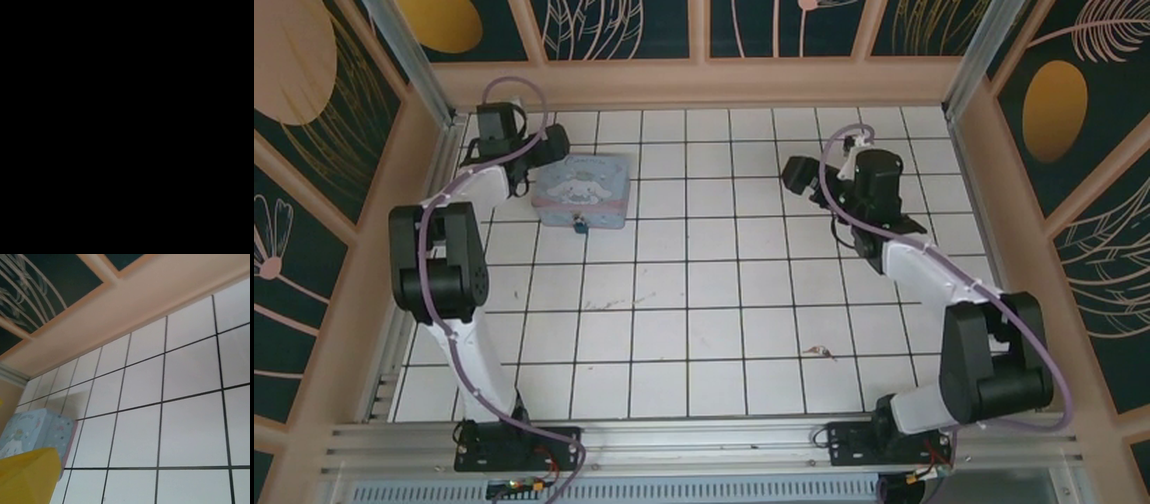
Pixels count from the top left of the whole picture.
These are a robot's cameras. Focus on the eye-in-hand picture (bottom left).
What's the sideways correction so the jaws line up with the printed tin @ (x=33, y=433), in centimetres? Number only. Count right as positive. -23.3
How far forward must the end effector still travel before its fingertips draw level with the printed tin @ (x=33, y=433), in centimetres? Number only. 23.1
